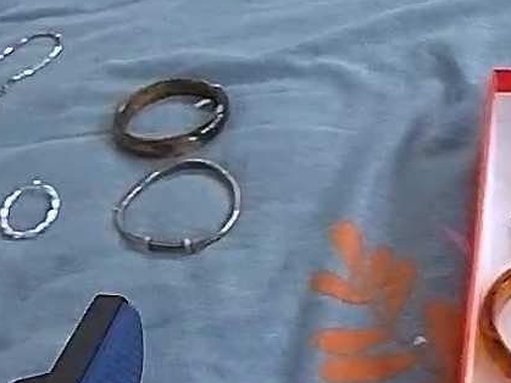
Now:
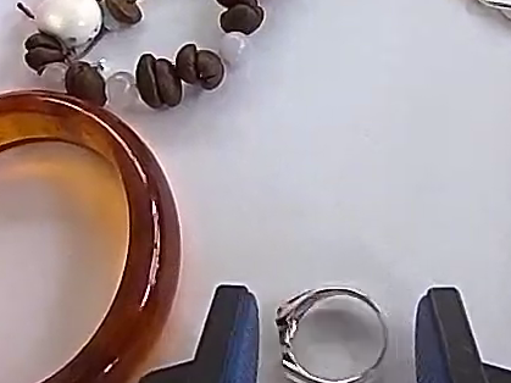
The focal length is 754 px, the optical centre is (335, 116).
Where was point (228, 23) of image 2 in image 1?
out of view
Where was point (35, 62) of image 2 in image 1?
out of view
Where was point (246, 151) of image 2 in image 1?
out of view
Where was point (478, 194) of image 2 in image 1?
out of view
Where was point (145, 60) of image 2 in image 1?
out of view
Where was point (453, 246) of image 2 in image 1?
out of view
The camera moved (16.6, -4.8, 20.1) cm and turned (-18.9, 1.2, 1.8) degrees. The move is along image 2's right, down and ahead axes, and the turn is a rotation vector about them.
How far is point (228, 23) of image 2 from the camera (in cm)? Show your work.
Same point in image 1: out of view, so can't triangulate
Depth ≈ 16.4 cm
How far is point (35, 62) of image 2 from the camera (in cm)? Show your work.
Same point in image 1: out of view, so can't triangulate
Depth ≈ 16.7 cm
